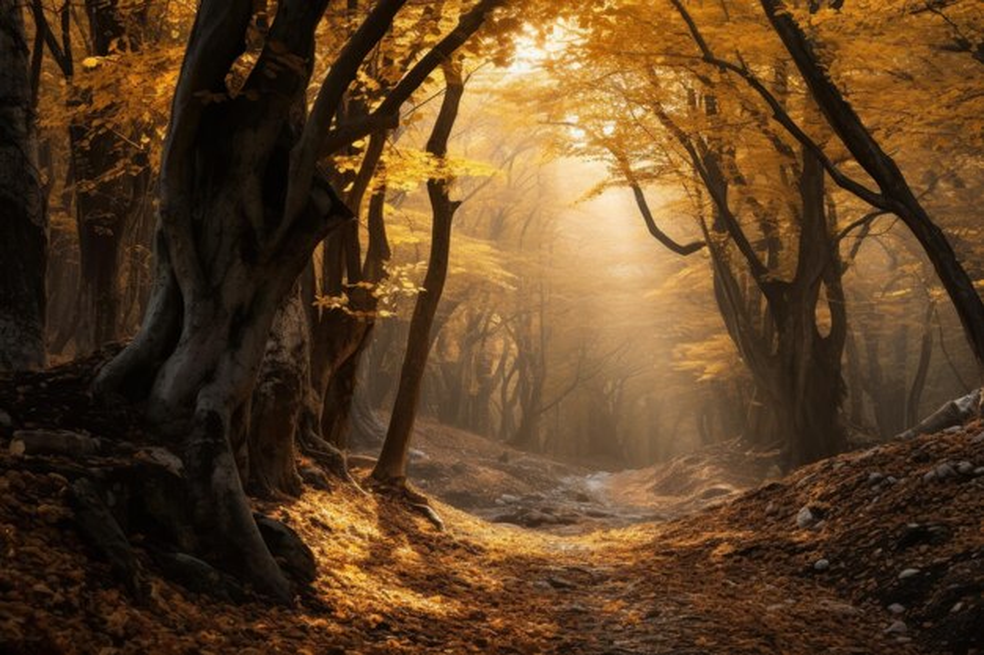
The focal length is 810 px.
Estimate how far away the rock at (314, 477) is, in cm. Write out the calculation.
Endpoints: (298, 471), (331, 487)
Actual size ≈ 37.6 cm
Size in pixels = √((331 − 298)² + (487 − 471)²) = 37 px
Depth = focal length × actual size / size in pixels = 810 × 37.6 / 37 = 823.1 cm
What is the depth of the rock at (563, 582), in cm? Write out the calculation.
Endpoints: (547, 579), (576, 587)
Actual size ≈ 27.8 cm
Size in pixels = √((576 − 547)² + (587 − 579)²) = 30 px
Depth = focal length × actual size / size in pixels = 810 × 27.8 / 30 = 750.6 cm
